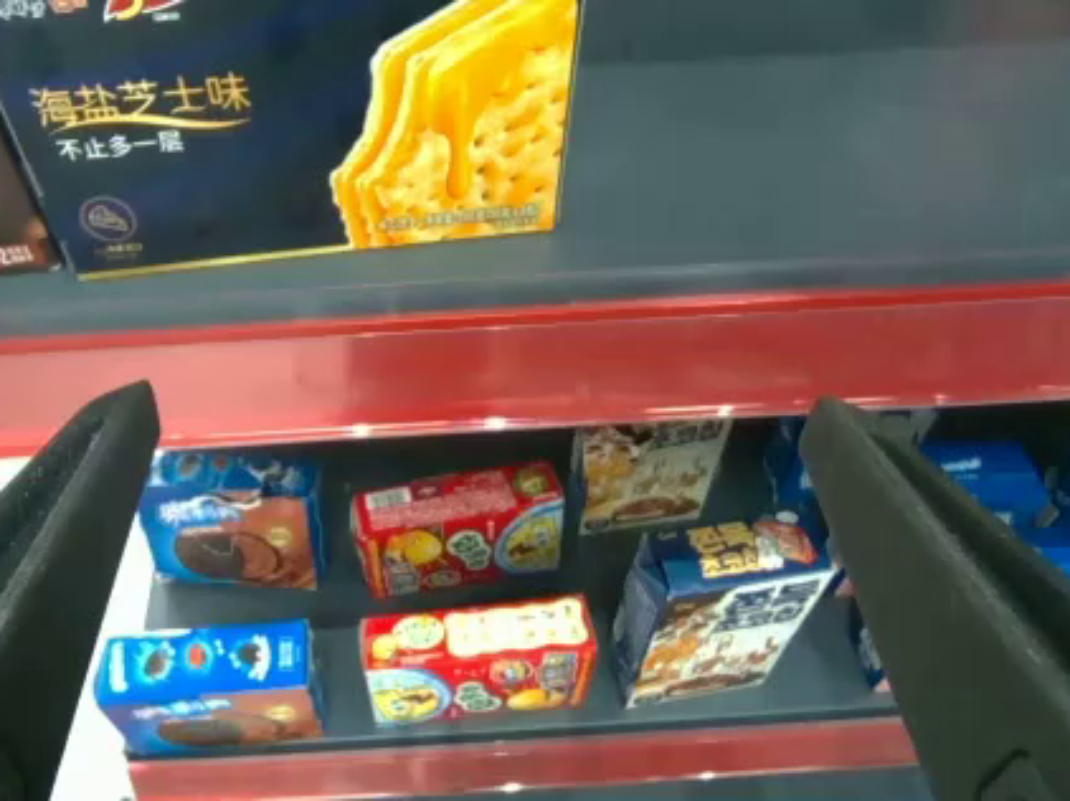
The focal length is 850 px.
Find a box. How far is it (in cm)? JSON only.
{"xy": [247, 130], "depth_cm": 23.9}
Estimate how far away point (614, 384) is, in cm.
27.4
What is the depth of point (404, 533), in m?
0.59
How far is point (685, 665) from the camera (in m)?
0.53
